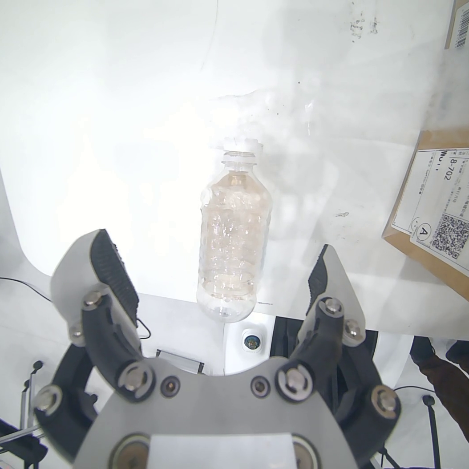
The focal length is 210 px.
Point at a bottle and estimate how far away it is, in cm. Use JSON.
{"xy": [236, 203], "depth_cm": 18.1}
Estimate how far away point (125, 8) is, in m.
0.18
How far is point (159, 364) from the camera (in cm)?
6.3
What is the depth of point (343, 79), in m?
0.18
